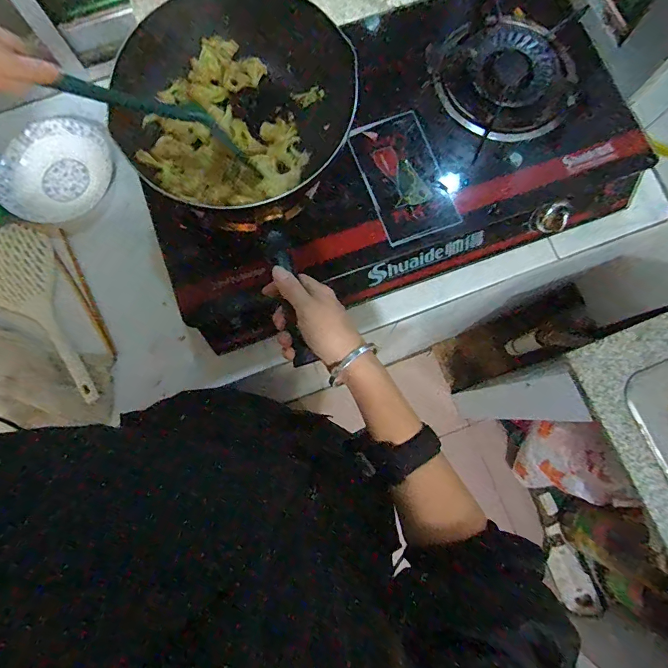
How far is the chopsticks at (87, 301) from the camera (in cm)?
65.3
